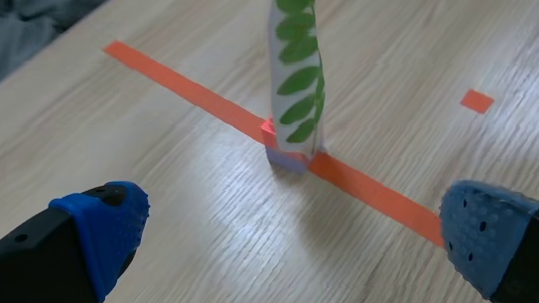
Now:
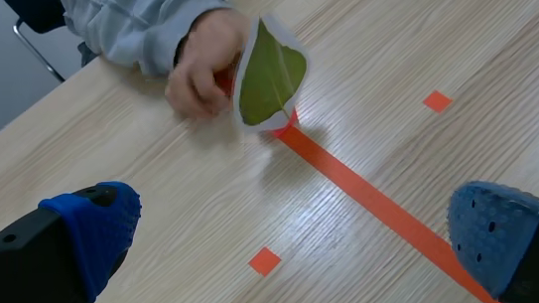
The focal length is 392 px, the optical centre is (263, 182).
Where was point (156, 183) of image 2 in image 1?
hidden
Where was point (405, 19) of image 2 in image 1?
[410, 10]
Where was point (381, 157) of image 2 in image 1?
[432, 174]
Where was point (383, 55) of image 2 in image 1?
[397, 51]
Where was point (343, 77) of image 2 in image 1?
[357, 80]
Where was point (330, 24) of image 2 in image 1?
[322, 18]
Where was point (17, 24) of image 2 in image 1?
out of view
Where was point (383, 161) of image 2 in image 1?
[436, 178]
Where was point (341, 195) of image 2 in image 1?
[396, 228]
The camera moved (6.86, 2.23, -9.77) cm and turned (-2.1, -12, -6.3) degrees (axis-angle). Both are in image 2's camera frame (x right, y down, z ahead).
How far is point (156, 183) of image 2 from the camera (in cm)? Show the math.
Match in image 1: hidden, so can't triangulate
Estimated depth: about 38.9 cm
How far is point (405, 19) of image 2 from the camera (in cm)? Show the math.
Match in image 1: (410, 10)
Lens distortion: small
With the camera's turn undone = (410, 10) rotated by (2.1, 12, 6.3) degrees = (539, -4)
Disparity in x = 539 - 405 = 134 px
Pixels from centre = 539 - 263 = 276 px
Depth = (focal length * move right - pixels from centre * move ahead) / disparity = (392 * 6.86 - 276 * (-9.77)) / 134 = (2689.12 - (-2696.52)) / 134 = 5385.64 / 134 = 40.2 cm
